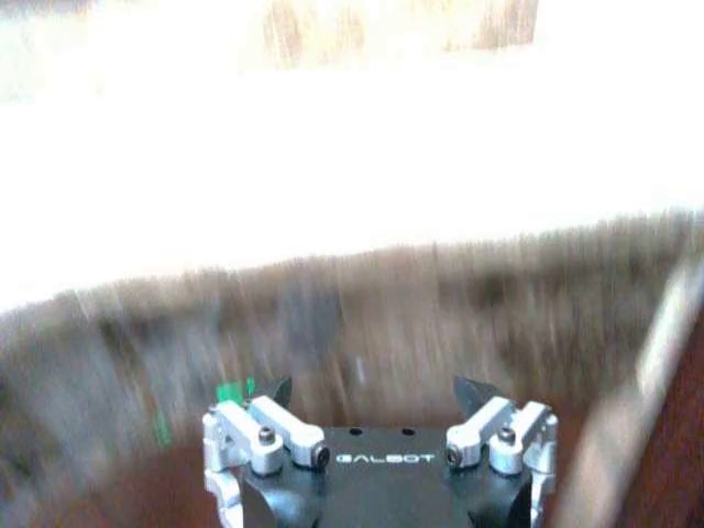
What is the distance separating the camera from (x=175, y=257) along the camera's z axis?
290 millimetres

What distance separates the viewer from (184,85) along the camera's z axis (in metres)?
0.581

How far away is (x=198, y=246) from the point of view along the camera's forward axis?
29.4 centimetres
